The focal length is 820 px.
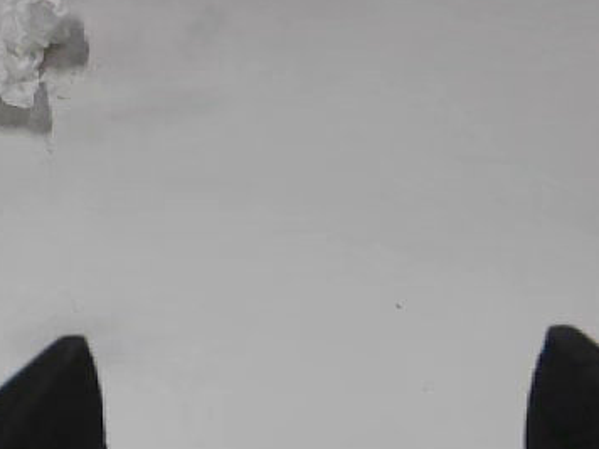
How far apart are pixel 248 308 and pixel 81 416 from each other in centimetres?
27.3

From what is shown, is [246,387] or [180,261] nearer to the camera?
[246,387]

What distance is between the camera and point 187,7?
0.512 meters

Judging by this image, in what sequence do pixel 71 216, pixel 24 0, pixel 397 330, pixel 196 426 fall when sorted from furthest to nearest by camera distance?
pixel 24 0, pixel 71 216, pixel 397 330, pixel 196 426

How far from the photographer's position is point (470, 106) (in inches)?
18.21

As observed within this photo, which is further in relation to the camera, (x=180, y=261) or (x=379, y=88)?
(x=379, y=88)

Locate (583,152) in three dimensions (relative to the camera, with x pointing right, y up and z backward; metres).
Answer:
(0.153, 0.039, -0.442)

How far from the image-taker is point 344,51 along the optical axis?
48.9 cm

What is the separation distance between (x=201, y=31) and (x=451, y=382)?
0.263m

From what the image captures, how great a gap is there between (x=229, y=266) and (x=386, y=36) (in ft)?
0.620

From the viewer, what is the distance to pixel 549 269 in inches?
15.59

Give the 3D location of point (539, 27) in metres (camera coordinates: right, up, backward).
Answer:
(0.147, 0.121, -0.504)

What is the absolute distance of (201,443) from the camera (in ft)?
1.125

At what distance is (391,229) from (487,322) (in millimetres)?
67

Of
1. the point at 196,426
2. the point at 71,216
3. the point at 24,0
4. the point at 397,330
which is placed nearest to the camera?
the point at 196,426

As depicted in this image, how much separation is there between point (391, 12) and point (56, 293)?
0.266 m

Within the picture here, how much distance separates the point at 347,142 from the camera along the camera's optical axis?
1.463 ft

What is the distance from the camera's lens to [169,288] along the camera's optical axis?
15.28 inches

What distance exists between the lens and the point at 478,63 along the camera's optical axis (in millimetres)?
485

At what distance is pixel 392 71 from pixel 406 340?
17.8cm

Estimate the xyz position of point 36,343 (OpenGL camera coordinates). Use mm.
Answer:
(-116, -53, -370)

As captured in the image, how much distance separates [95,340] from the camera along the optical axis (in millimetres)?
371

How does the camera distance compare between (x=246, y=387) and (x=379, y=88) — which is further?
(x=379, y=88)
